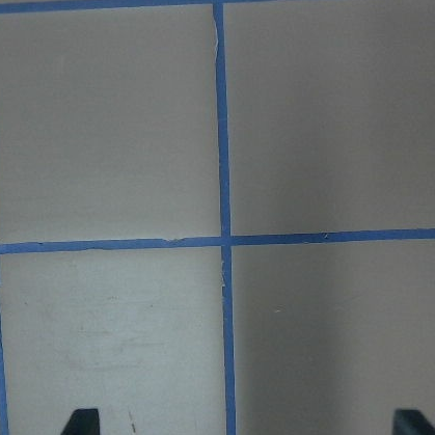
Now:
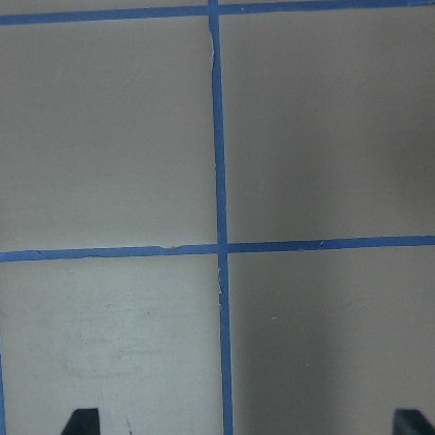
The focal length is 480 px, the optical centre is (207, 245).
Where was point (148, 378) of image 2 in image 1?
[151, 371]
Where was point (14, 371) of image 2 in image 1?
[15, 363]
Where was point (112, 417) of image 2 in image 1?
[114, 410]
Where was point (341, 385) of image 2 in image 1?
[344, 379]
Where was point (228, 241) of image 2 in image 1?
[232, 233]
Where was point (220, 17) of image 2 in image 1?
[224, 5]
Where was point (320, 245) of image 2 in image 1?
[324, 238]
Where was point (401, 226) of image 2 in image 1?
[406, 219]
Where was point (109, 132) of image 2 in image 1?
[111, 122]
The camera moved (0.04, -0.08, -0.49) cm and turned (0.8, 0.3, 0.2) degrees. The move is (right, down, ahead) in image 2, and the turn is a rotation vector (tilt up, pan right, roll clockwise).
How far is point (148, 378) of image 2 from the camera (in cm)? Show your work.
Match in image 1: (151, 371)
Lens distortion: small
With the camera's turn undone = (151, 371) rotated by (-0.8, -0.3, -0.2) degrees = (149, 378)
Shift in x = 149 - 148 = 1 px, too small to triangulate
Depth: about 50.4 cm
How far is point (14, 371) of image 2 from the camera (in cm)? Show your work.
Match in image 1: (15, 363)
Lens distortion: small
With the camera's turn undone = (15, 363) rotated by (-0.8, -0.3, -0.2) degrees = (12, 371)
Shift in x = 12 - 14 = -2 px, too small to triangulate
Depth: about 50.6 cm
